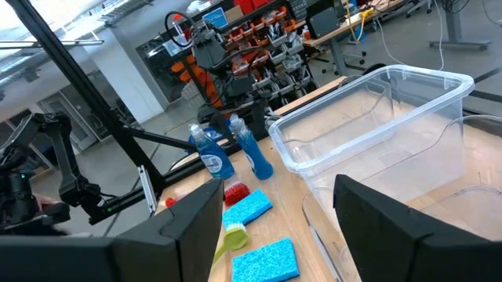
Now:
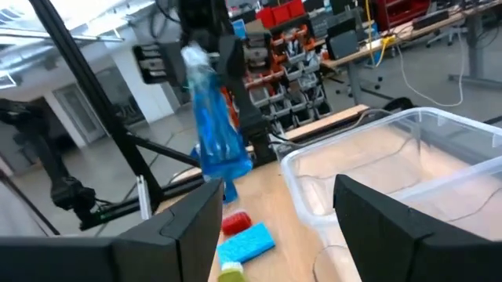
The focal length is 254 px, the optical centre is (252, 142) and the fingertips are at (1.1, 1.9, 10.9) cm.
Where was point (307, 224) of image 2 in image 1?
[293, 170]
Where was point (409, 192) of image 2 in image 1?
[372, 133]
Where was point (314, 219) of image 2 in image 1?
[298, 165]
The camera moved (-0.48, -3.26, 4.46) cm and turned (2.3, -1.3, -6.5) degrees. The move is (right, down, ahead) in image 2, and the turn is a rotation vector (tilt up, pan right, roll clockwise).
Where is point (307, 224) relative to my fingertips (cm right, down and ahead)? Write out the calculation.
Same point in image 1: (293, 170)
Lens distortion: small
Without the rotation = (293, 170) rotated by (-2.3, 1.3, 6.5) degrees = (295, 185)
Shift in y = 185 - 224 = -39 px
Pixels from centre = 185 - 142 = 43 px
Depth = (focal length · move down - pixels from centre · move ahead) / shift = (254 · (-3.26) - 43 · 4.46) / (-39) = (-828.04 - 191.78) / (-39) = -1019.82 / (-39) = 26.1 cm
Right of the camera ≈ 5.8 cm
Down from the camera ≈ 8.6 cm
Offset = (right, down, depth) - fingertips = (5.8, 8.6, 26.1) - (1.1, 1.9, 10.9) = (4.7, 6.7, 15.2) cm
Between the fingers? no
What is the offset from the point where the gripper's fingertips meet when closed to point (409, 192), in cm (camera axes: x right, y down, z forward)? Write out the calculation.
Same point in image 1: (372, 133)
Lens distortion: small
Without the rotation = (372, 133) rotated by (-2.3, 1.3, 6.5) degrees = (379, 157)
Shift in y = 157 - 192 = -35 px
Pixels from centre = 157 - 142 = 15 px
Depth = (focal length · move down - pixels from centre · move ahead) / shift = (254 · (-3.26) - 15 · 4.46) / (-35) = (-828.04 - 66.9) / (-35) = -894.94 / (-35) = 25.6 cm
Right of the camera ≈ 16.0 cm
Down from the camera ≈ 5.1 cm
Offset = (right, down, depth) - fingertips = (16.0, 5.1, 25.6) - (1.1, 1.9, 10.9) = (14.9, 3.2, 14.7) cm
Between the fingers? no
